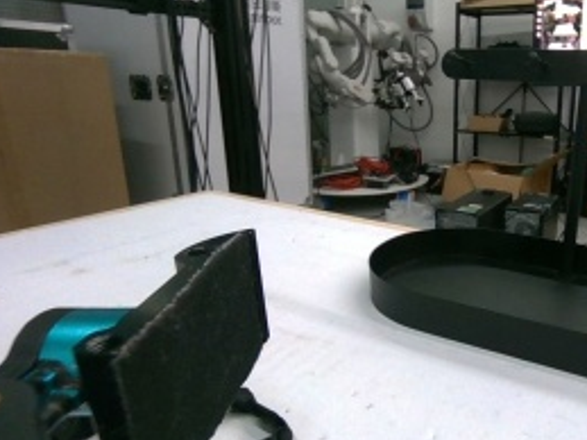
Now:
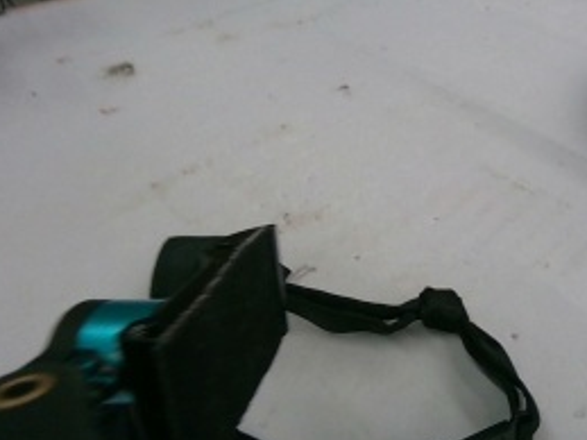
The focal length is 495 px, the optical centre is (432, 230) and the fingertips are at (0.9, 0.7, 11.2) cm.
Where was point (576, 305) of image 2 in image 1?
[328, 389]
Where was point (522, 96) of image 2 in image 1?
[310, 288]
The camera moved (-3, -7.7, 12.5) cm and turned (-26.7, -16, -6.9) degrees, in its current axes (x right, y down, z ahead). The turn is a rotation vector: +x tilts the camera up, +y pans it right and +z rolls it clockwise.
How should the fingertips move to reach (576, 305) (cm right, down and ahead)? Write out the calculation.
Match in image 1: (328, 389)
Lens distortion: small
With the camera's turn undone = (328, 389) rotated by (26.7, 16, 6.9) degrees = (467, 146)
Disparity in y = 146 − 305 = -159 px
Pixels from centre = 146 − 230 = -84 px
Depth = (focal length × move down − pixels from centre × move ahead) ÷ disparity = (495 × (-7.7) − (-84) × 12.5) ÷ (-159) = (-3811.5 − (-1050)) ÷ (-159) = -2761.5 ÷ (-159) = 17.4 cm
Right of the camera = (x − centre x) × depth ÷ focal length = (576 − 432) × 17.4 ÷ 495 = 5.1 cm
Down from the camera = (y − centre y) × depth ÷ focal length = (305 − 230) × 17.4 ÷ 495 = 2.6 cm
Offset = (right, down, depth) − fingertips = (5.1, 2.6, 17.4) − (0.9, 0.7, 11.2) = (4.2, 1.9, 6.2) cm
If I closed now, would that point be between the fingertips? no
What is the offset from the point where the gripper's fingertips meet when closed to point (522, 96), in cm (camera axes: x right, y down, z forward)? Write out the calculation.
Match in image 1: (310, 288)
Lens distortion: small
With the camera's turn undone = (310, 288) rotated by (26.7, 16, 6.9) degrees = (458, 43)
Disparity in x = 458 − 522 = -64 px
Pixels from centre = 458 − 432 = 26 px
Depth = (focal length × move right − pixels from centre × move ahead) ÷ disparity = (495 × (-3) − 26 × 12.5) ÷ (-64) = (-1485 − 325) ÷ (-64) = -1810 ÷ (-64) = 28.3 cm
Right of the camera = (x − centre x) × depth ÷ focal length = (522 − 432) × 28.3 ÷ 495 = 5.1 cm
Down from the camera = (y − centre y) × depth ÷ focal length = (96 − 230) × 28.3 ÷ 495 = -7.7 cm
Offset = (right, down, depth) − fingertips = (5.1, -7.7, 28.3) − (0.9, 0.7, 11.2) = (4.2, -8.4, 17.1) cm
If I closed now, would that point be between the fingertips? no
